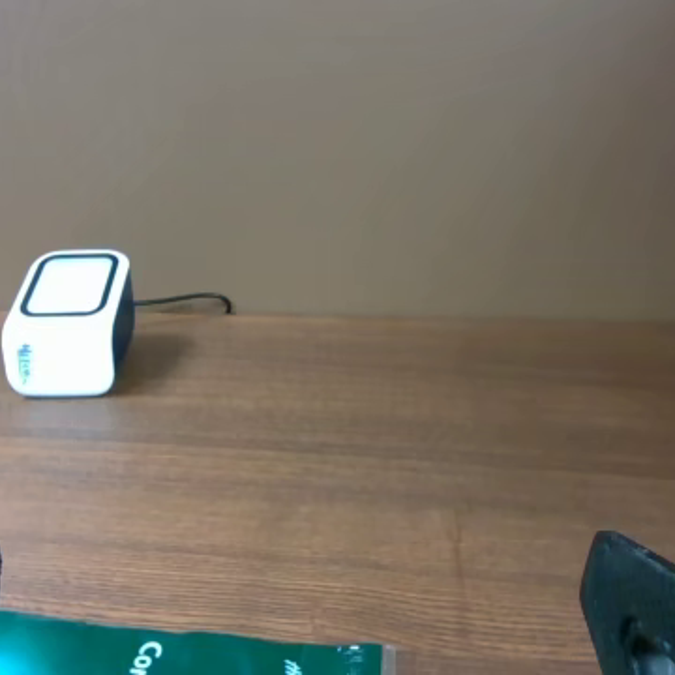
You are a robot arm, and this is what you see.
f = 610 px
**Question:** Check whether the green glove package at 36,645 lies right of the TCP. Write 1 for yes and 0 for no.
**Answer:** 0

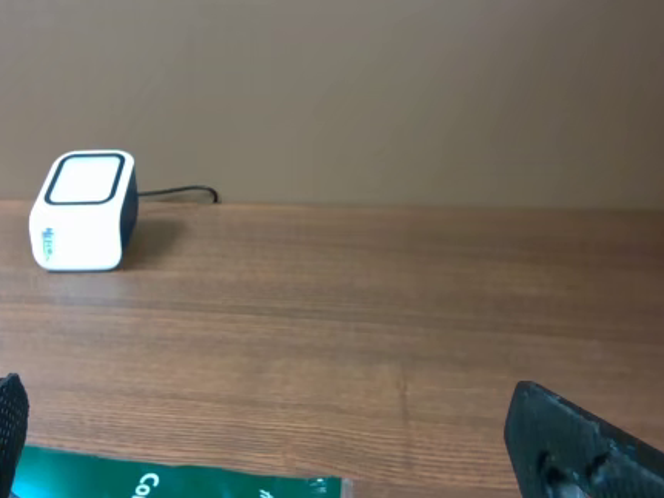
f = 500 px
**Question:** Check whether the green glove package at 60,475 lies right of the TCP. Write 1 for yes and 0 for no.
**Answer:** 0

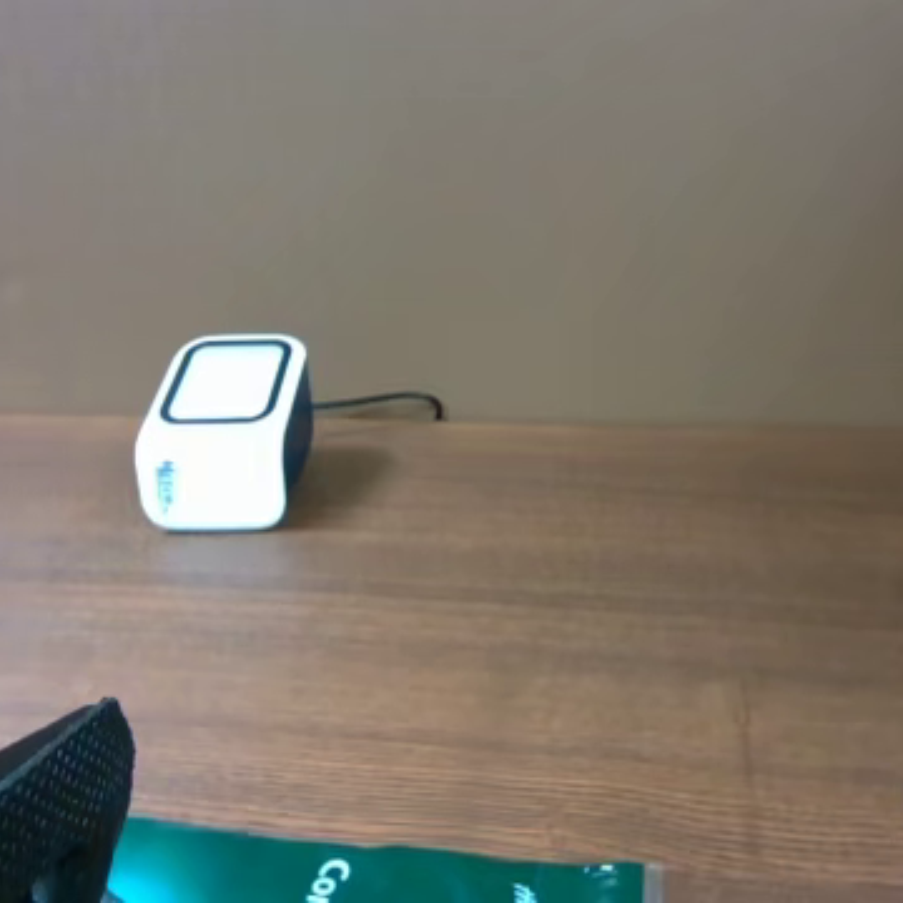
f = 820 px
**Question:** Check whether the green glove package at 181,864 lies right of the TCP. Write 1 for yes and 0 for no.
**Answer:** 0

